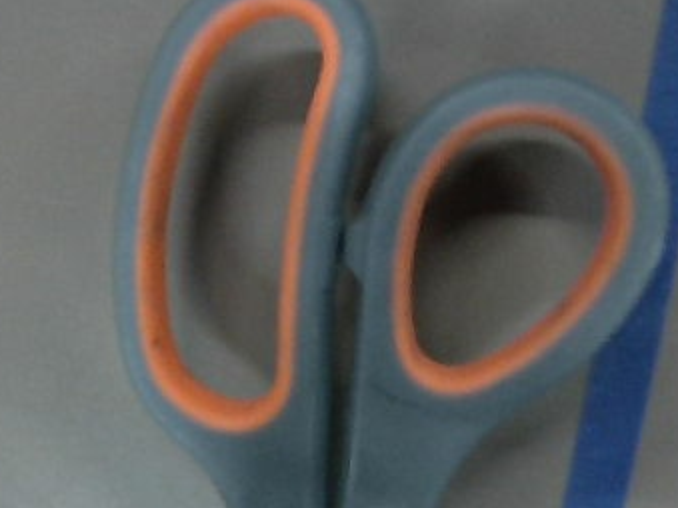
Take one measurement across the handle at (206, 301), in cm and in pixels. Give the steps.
Real span ≈ 3.6 cm
Opposite edges: (116, 292), (331, 314)
Span in pixels = √((331 - 116)² + (314 - 292)²) = 216 px
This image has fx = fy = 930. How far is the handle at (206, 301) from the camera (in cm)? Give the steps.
Depth = focal length × real span / span in pixels = 930 × 3.6 / 216 = 15.5 cm
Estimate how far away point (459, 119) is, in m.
0.14
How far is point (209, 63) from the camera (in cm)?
14.9
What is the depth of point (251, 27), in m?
0.15
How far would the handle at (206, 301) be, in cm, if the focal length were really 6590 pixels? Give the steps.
Depth = focal length × real span / span in pixels = 6590 × 3.6 / 216 = 109.8 cm
